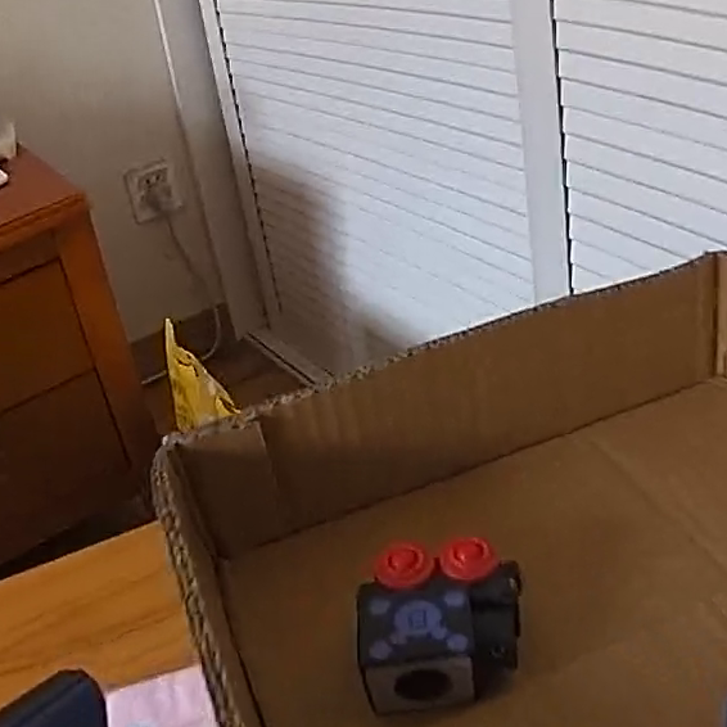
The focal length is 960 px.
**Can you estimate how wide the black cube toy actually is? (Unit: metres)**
0.049 m

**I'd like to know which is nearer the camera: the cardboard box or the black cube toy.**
the black cube toy

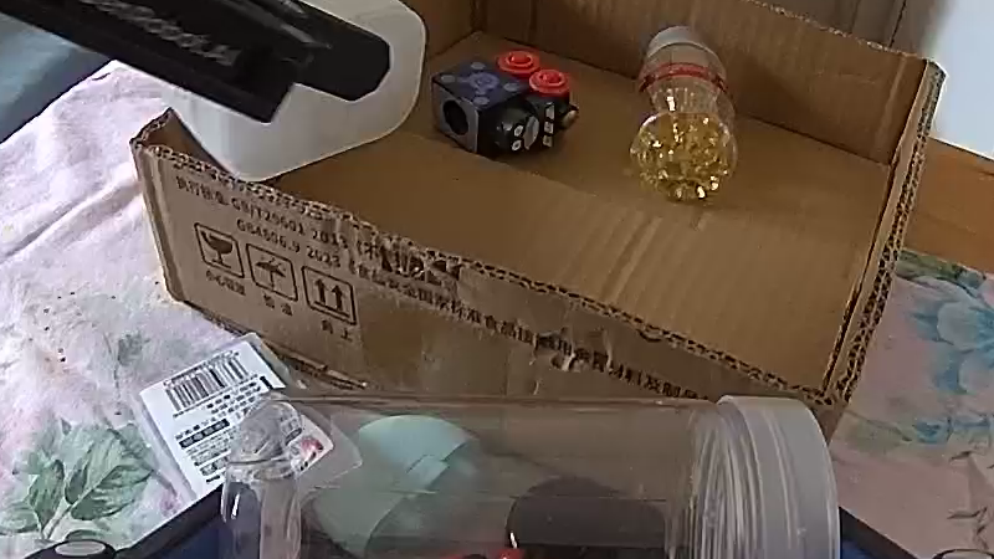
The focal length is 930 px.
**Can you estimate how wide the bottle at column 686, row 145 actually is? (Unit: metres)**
0.037 m

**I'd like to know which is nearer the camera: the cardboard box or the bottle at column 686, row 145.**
the cardboard box

